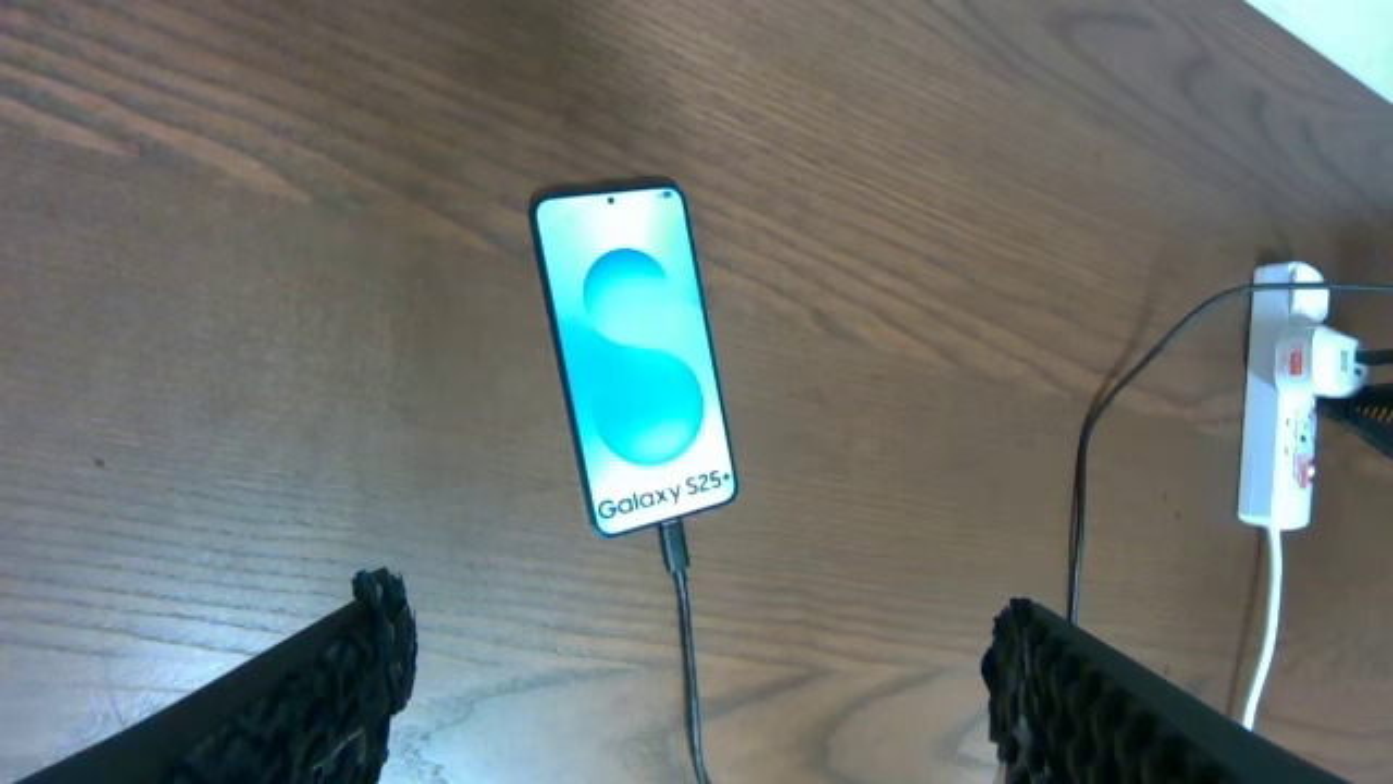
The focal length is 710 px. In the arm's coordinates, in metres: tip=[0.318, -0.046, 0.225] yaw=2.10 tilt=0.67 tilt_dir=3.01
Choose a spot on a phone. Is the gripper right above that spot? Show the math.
Phone: at (612, 227)
Where the gripper would land: (462, 496)
Offset right in the image ≈ 0.061 m
Offset up in the image ≈ 0.122 m
Image right, in the arm's axes = (cos(yaw), sin(yaw)) = (cos(2.10), sin(2.10)) = (-0.505, 0.863)
Image up, in the arm's axes = (-sin(yaw), cos(yaw)) = (-0.863, -0.505)
Move = offset right · image right + offset up · image up = 0.061 · (-0.505, 0.863) + 0.122 · (-0.863, -0.505) = (-0.136, -0.009) m
Target = tip + move = (0.318, -0.046) + (-0.136, -0.009) = (0.182, -0.055) m
Distance to move = √((-0.136)² + (-0.009)²) = 0.136 m
Lined up (within 0.02 m)? 0.136 ≥ 0.02, so no
